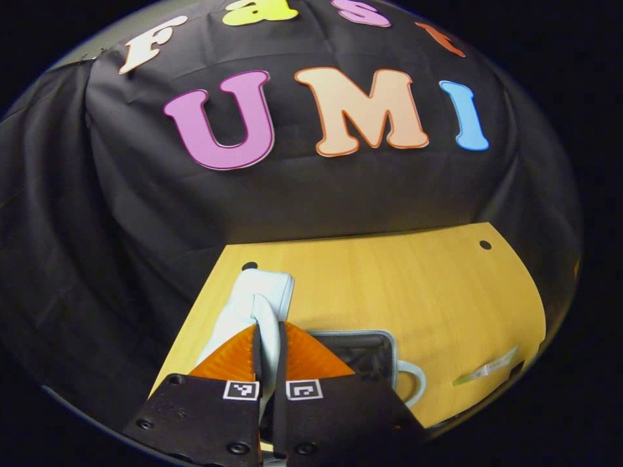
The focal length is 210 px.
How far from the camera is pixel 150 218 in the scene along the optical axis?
2.088 ft

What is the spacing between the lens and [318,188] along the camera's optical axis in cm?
61.3

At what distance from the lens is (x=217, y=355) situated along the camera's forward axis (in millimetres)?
84

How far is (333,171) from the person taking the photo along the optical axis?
1.886 feet

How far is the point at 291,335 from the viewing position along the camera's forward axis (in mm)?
117

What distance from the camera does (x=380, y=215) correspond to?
68.6 cm

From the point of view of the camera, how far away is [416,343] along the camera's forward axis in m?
0.366

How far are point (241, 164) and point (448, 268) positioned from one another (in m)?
0.716

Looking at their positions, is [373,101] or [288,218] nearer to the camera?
[373,101]

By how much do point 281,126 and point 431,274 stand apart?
0.624 meters

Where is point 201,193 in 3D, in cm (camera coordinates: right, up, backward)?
(-35.3, 15.3, -59.7)

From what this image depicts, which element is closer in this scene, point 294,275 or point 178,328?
point 294,275

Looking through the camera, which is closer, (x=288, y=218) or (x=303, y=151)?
(x=303, y=151)

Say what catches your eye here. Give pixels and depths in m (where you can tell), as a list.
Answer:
- thin clear sachet (487,370)
- wooden table (409,292): 0.495 m

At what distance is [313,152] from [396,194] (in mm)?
304

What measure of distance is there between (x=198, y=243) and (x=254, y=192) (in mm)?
369

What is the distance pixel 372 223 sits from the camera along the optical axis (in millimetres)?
712

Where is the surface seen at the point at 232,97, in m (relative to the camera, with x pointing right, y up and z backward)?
(-0.183, 0.409, -0.403)
